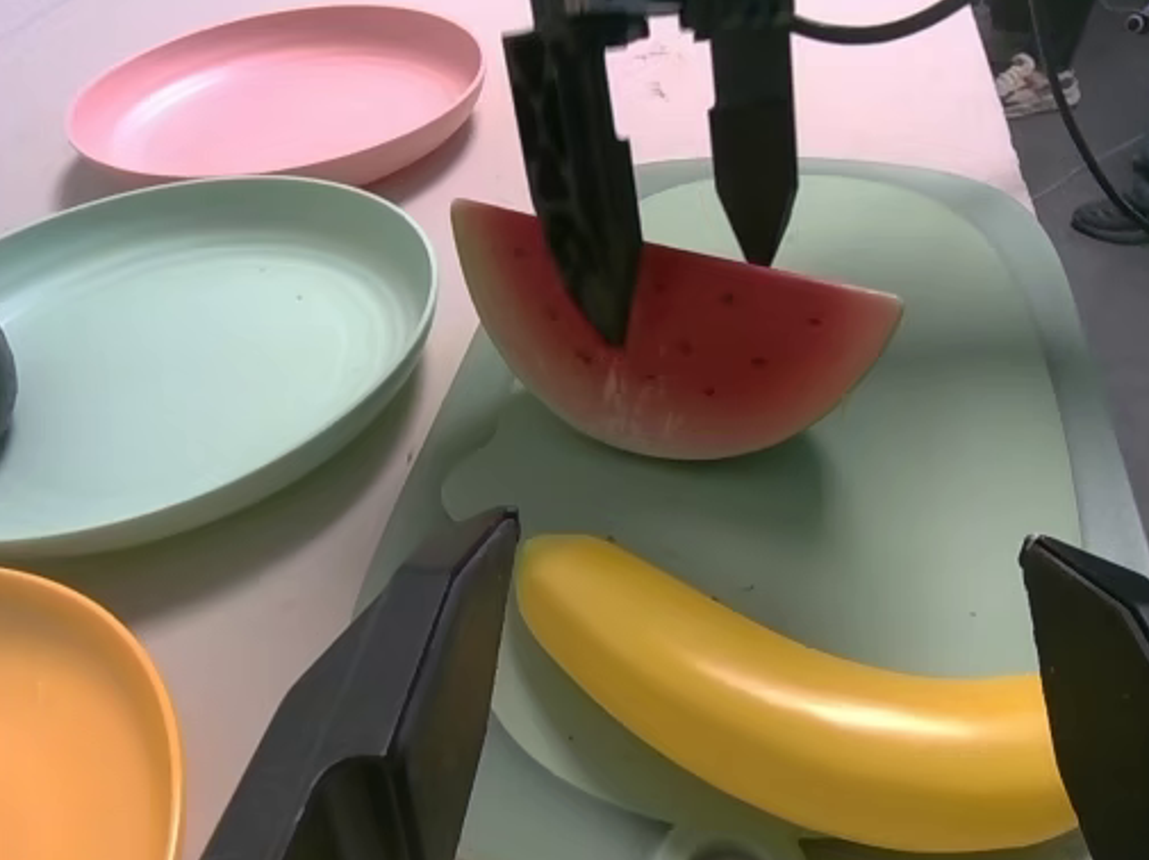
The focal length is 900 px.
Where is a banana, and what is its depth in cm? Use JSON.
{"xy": [906, 763], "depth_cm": 17.6}
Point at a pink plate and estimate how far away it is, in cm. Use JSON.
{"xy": [328, 92], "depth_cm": 47.7}
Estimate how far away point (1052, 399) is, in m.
0.292
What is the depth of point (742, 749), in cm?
18.4
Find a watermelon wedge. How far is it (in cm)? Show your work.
Location: (738, 356)
Edges: (633, 452), (679, 250)
Size in the image = sqrt((679 - 633)^2 + (452 - 250)^2) = 207 px
Actual size: about 6.3 cm
Distance = focal length * actual size / size in the image = 900 * 6.3 / 207 = 27.4 cm
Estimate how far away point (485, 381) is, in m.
0.313
